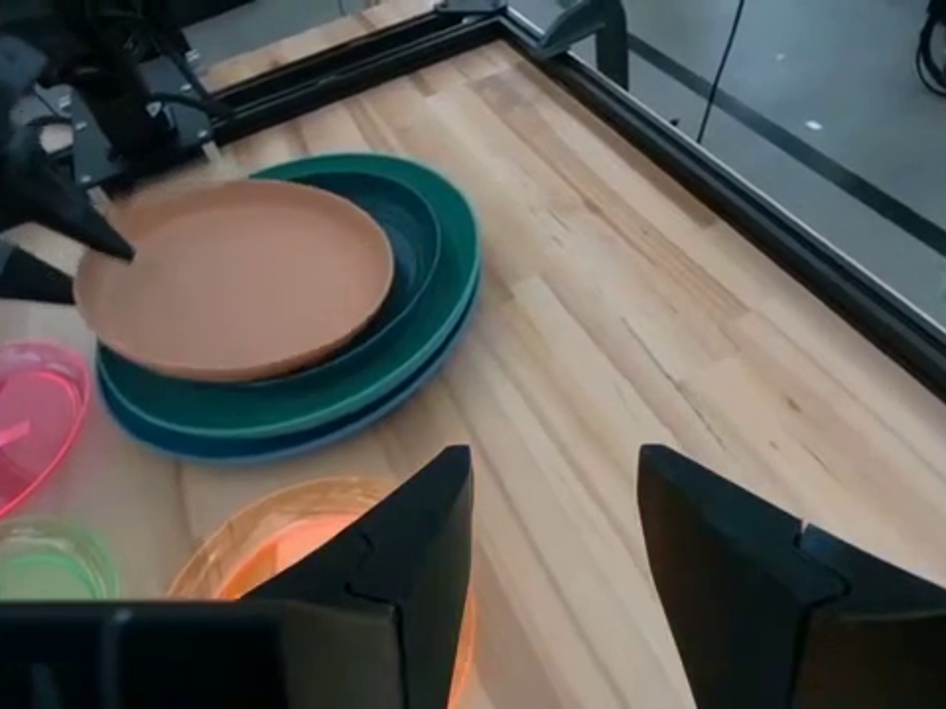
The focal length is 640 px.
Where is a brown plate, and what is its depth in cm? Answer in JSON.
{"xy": [253, 286], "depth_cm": 41.7}
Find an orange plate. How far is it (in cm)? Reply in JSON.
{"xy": [278, 530], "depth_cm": 33.8}
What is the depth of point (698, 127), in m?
1.817
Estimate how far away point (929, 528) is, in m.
0.293
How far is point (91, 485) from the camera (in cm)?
37.3
